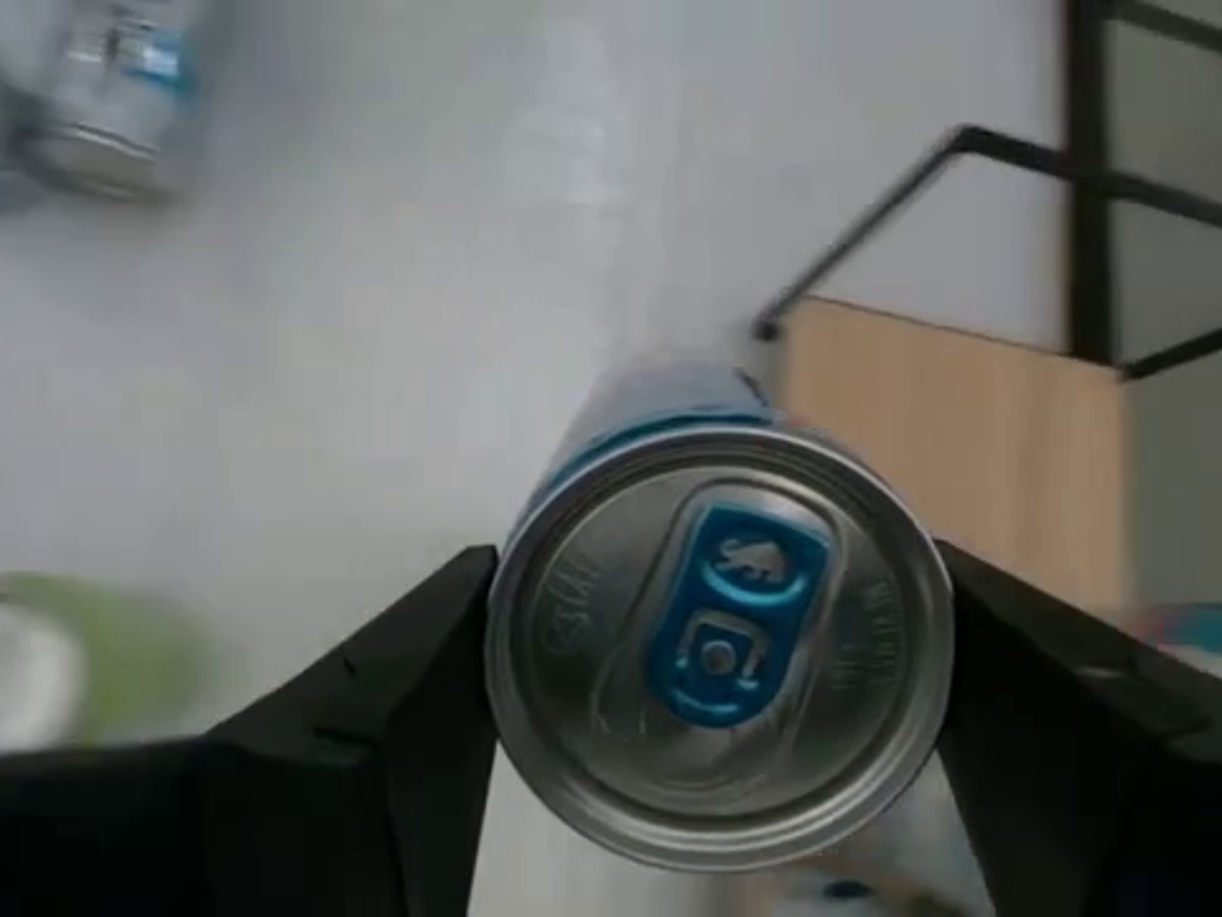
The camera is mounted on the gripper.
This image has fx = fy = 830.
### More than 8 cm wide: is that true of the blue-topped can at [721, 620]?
no

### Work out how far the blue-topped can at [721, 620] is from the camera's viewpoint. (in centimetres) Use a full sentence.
Looking through the camera, the blue-topped can at [721, 620] is about 9.1 cm away.

